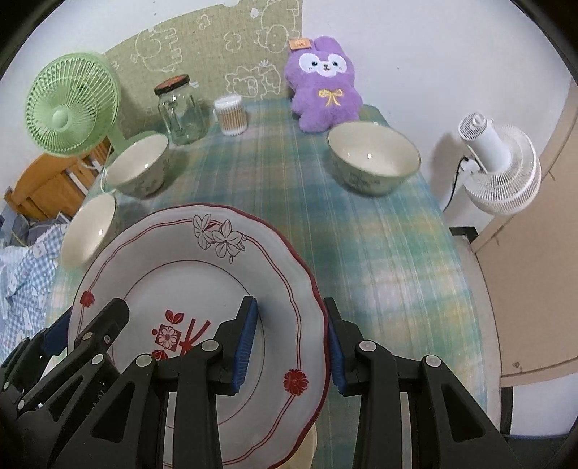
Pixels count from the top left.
Which one is more in the foreground, the surface at (339, 172) or the surface at (404, 373)?
The surface at (404, 373)

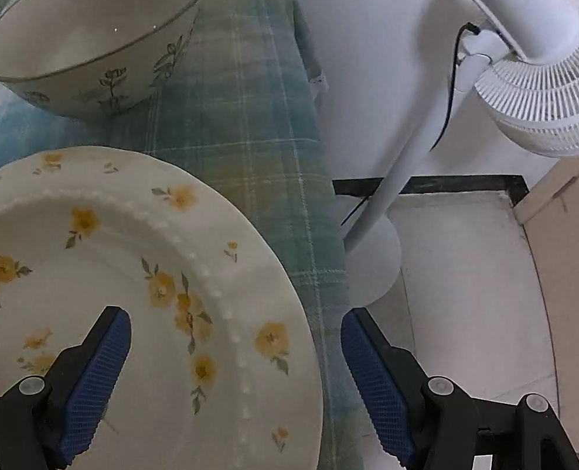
Which one is more in the foreground, the surface at (285, 27) or the surface at (313, 151)?
The surface at (313, 151)

